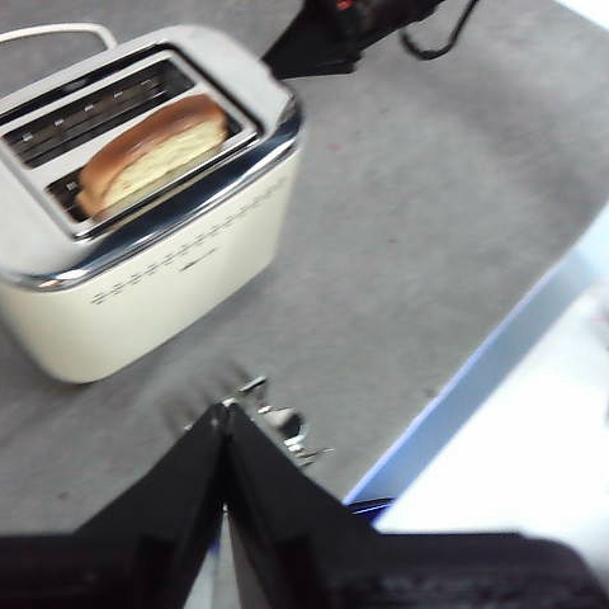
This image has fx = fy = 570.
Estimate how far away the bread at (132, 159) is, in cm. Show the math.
True span ≈ 10.2 cm
Edges: (82, 188), (220, 109)
Apparent span = √((220 − 82)² + (188 − 109)²) = 159 px
Distance from the camera = focal length × true span ÷ apparent span = 570 × 10.2 ÷ 159 = 36.6 cm
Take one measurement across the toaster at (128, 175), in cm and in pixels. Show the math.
True span ≈ 21.7 cm
Edges: (60, 71), (213, 306)
Apparent span = √((213 − 60)² + (306 − 71)²) = 280 px
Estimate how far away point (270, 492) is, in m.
0.089
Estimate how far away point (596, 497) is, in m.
0.479
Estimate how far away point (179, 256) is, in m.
0.392
